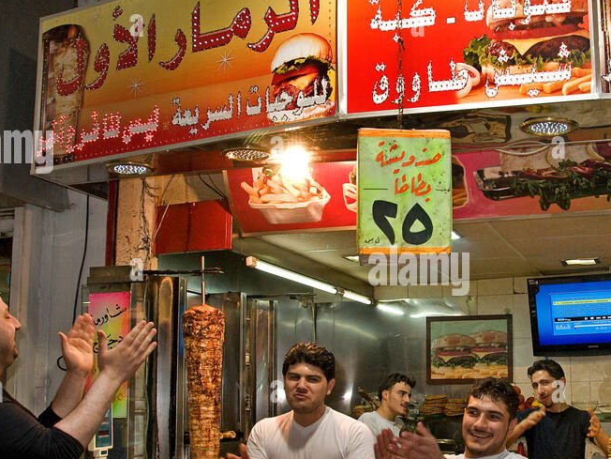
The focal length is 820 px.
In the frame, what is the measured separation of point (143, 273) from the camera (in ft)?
23.8

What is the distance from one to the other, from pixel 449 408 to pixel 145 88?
241 inches

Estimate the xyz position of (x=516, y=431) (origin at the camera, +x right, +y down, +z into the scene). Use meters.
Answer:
(1.81, 1.73, 6.76)

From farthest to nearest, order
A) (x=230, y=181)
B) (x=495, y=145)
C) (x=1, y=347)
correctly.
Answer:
1. (x=230, y=181)
2. (x=495, y=145)
3. (x=1, y=347)

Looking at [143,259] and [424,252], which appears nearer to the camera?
[424,252]

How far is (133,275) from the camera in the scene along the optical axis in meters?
7.19

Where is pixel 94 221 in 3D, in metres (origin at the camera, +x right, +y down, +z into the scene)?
(-1.94, -0.06, 8.03)

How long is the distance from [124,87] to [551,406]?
188 inches

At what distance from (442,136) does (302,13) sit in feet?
4.18

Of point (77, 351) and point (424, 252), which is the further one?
point (424, 252)

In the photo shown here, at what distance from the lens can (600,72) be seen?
481 cm

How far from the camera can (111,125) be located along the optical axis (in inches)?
249

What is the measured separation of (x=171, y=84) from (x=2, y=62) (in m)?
2.27

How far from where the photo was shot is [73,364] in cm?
402

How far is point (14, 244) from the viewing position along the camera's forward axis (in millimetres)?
8102

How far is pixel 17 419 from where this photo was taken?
3453 millimetres

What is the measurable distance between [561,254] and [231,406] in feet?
14.1

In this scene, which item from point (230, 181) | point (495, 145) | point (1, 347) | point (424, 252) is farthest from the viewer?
point (230, 181)

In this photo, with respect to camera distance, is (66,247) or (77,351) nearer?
(77,351)

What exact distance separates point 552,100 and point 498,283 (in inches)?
254

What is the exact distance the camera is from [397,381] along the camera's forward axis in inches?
283

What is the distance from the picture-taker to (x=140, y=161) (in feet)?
20.8

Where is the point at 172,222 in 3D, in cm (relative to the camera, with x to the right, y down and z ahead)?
(-118, -4, 768)
